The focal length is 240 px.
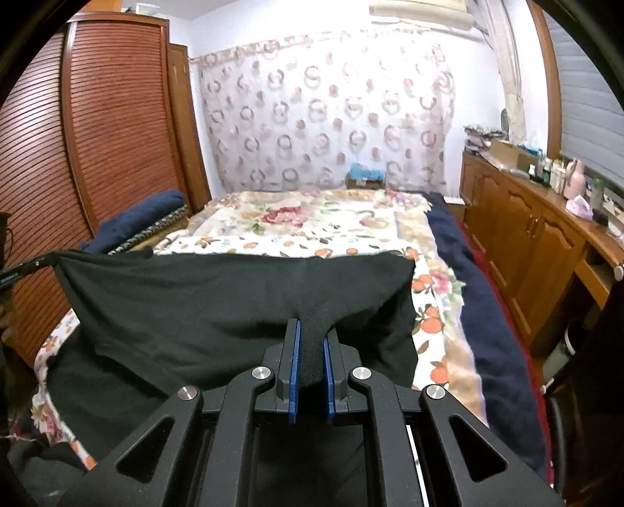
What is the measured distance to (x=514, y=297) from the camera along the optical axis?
1.066m

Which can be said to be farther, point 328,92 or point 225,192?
point 225,192

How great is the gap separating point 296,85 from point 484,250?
2051mm

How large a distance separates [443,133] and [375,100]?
654 millimetres

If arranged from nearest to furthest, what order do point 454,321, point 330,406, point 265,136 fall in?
point 330,406
point 454,321
point 265,136

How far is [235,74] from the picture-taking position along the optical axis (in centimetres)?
166.1

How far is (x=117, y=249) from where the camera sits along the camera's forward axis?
15.66 inches

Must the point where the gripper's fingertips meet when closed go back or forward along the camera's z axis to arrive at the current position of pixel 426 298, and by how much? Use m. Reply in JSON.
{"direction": "forward", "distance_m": 0.168}

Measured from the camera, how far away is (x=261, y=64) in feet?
5.224

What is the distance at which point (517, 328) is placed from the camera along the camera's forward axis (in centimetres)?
98.5

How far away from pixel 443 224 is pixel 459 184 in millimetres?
1254

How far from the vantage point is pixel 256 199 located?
1.522 m

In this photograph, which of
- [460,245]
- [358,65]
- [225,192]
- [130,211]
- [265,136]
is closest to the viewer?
[130,211]

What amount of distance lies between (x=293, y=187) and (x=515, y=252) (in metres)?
1.958

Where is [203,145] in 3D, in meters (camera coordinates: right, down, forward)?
(-1.114, -1.257, 2.125)

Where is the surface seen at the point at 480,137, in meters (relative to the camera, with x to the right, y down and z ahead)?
(1.337, -1.029, 1.385)

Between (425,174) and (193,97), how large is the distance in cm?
238.0

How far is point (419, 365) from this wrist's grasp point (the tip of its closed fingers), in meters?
0.162

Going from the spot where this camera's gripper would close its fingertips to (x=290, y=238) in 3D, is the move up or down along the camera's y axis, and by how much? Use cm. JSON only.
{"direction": "up", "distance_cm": 9.4}

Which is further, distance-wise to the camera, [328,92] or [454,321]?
[328,92]

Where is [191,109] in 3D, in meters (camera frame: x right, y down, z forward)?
(-1.138, -1.495, 1.755)

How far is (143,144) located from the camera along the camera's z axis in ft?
3.165

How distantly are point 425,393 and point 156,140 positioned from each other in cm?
156.2

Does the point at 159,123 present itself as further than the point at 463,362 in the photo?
Yes

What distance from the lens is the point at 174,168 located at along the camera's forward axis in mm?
1258

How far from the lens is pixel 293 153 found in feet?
6.831

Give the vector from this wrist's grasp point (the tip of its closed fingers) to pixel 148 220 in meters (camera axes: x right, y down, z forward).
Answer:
(-0.376, -0.144, 0.333)
